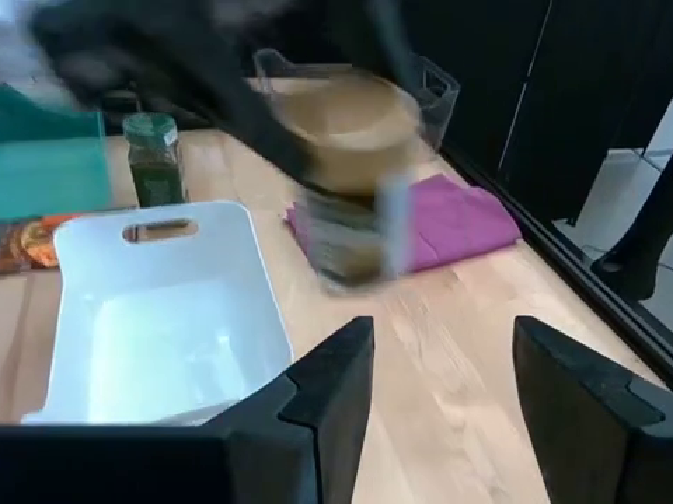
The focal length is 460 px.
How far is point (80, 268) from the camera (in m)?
0.349
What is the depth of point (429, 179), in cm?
58.2
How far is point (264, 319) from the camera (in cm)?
36.9
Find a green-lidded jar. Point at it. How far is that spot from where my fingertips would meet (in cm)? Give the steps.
Where the fingertips would meet: pixel (442, 332), depth: about 10.9 cm
Green-lidded jar: pixel (149, 128), depth: about 41.2 cm
Forward = object depth - fingertip depth = 41.2 - 10.9 = 30.3 cm
Right of the fingertips: about -23.7 cm
Down from the fingertips: about -13.4 cm
Straight-line distance = sqrt(forward^2 + right^2 + down^2) = sqrt(30.3^2 + (-23.7)^2 + (-13.4)^2) = 40.7 cm
